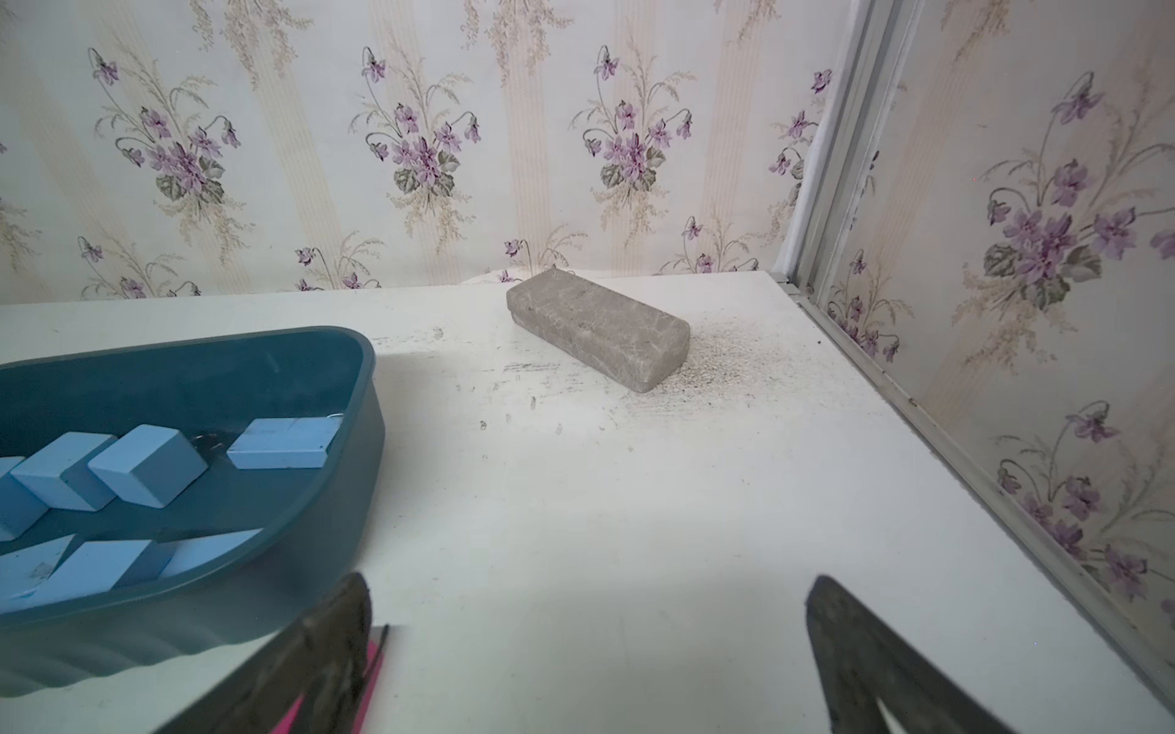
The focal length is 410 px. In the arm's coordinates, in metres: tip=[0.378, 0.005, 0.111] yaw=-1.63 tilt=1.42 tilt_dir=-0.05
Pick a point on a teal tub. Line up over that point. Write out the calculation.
Teal tub: at (190, 622)
Spot straight below the gripper: below the image
Gap right in the image ≈ -0.168 m
Gap up in the image ≈ 0.030 m
Image right, in the arm's axes = (cos(yaw), sin(yaw)) = (cos(-1.63), sin(-1.63)) = (-0.059, -0.998)
Image up, in the arm's axes = (-sin(yaw), cos(yaw)) = (0.998, -0.059)
Move = gap right × image right + gap up × image up = -0.168 × (-0.059, -0.998) + 0.030 × (0.998, -0.059) = (0.040, 0.166) m
Goal = tip + move = (0.378, 0.005) + (0.040, 0.166) = (0.418, 0.171) m
Distance to move = √(0.040² + 0.166²) = 0.171 m
Lined up before moving (within 0.02 m)? 0.171 ≥ 0.02, so no
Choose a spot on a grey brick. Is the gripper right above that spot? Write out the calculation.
Grey brick: at (597, 331)
Spot straight below the gripper: below the image
Gap right in the image ≈ 0.000 m
Gap up in the image ≈ 0.232 m
Image right, in the arm's axes = (cos(yaw), sin(yaw)) = (cos(-1.63), sin(-1.63)) = (-0.059, -0.998)
Image up, in the arm's axes = (-sin(yaw), cos(yaw)) = (0.998, -0.059)
Move = gap right × image right + gap up × image up = 0.000 × (-0.059, -0.998) + 0.232 × (0.998, -0.059) = (0.232, -0.014) m
Goal = tip + move = (0.378, 0.005) + (0.232, -0.014) = (0.610, -0.009) m
Distance to move = √(0.232² + (-0.014)²) = 0.232 m
Lined up (within 0.02 m)? 0.232 ≥ 0.02, so no
